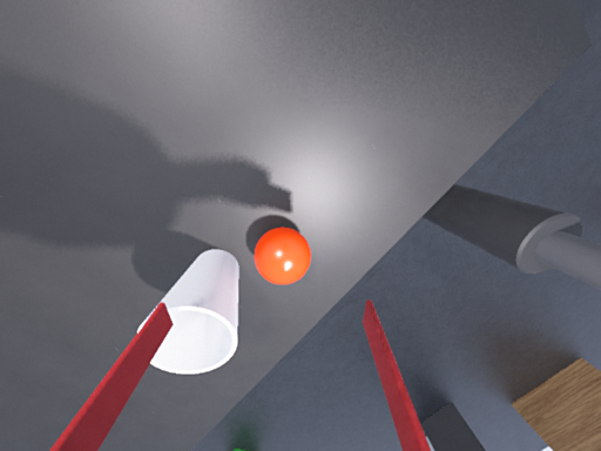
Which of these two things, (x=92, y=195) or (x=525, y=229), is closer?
(x=92, y=195)

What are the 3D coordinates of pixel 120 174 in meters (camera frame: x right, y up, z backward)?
(-0.163, 0.046, -0.191)

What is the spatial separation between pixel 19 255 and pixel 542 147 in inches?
63.07

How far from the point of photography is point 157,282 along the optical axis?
0.783 feet

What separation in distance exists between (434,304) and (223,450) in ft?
5.99

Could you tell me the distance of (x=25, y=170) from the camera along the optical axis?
18.0cm

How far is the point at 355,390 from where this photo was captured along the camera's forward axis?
149.2 cm

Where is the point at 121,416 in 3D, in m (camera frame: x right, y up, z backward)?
(-0.268, -0.285, -0.317)

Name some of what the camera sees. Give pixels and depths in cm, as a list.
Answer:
- ball [282, 255]: 18.7 cm
- cup [200, 330]: 19.6 cm

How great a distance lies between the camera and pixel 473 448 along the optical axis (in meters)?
1.51

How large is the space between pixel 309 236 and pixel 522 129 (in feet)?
4.03

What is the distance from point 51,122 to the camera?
0.17 metres

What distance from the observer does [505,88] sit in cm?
21.0

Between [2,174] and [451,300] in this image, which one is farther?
[451,300]

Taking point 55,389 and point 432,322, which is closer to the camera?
point 55,389

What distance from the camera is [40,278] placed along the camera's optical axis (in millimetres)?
218

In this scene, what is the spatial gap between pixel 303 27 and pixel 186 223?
202 mm

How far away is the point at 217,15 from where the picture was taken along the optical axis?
159 mm
